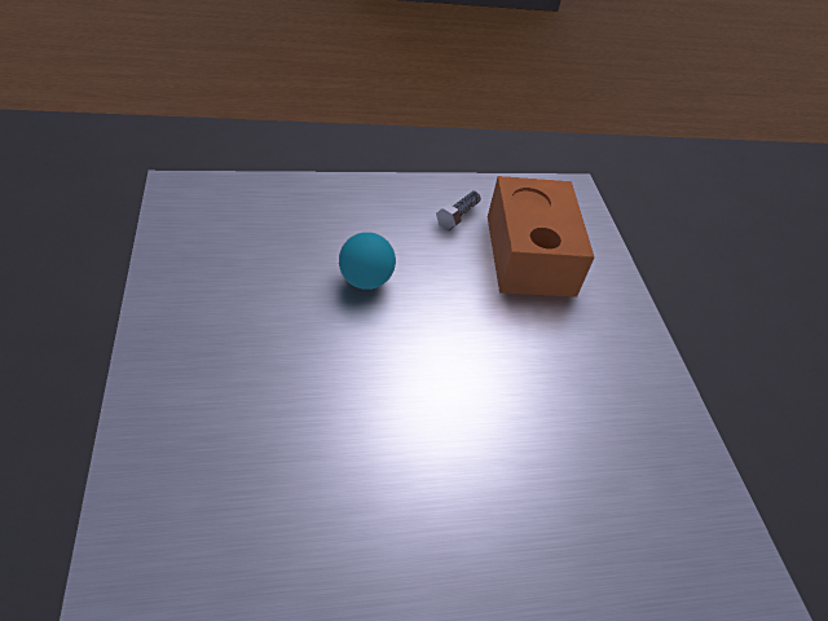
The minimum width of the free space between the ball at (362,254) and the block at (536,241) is 8.4 centimetres.
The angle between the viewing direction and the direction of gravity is 42°.
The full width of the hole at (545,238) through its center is 2.4 centimetres.
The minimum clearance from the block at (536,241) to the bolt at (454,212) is 1.1 centimetres.
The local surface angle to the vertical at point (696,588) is 90°.
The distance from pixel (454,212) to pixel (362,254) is 11.0 centimetres.
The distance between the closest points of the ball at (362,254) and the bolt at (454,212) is 7.1 centimetres.
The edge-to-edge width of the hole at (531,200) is 3.2 centimetres.
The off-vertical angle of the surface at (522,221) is 90°.
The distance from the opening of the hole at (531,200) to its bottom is 0.3 centimetres.
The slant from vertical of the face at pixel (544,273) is 0°.
